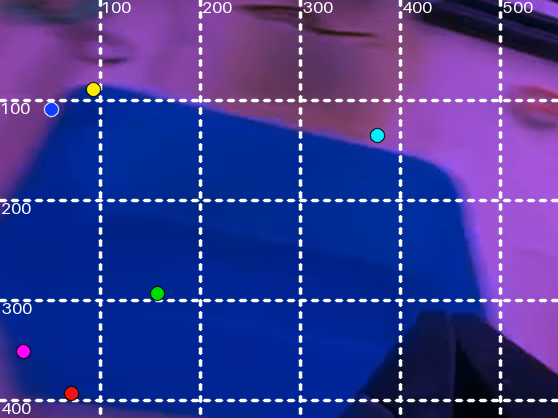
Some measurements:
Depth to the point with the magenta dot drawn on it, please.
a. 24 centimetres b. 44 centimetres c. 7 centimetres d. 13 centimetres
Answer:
a
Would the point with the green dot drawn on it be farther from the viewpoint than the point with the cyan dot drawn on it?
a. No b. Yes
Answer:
a
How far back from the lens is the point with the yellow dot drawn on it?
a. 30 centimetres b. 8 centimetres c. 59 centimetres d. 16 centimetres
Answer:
a
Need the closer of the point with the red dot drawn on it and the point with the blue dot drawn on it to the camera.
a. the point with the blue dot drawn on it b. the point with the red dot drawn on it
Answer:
b
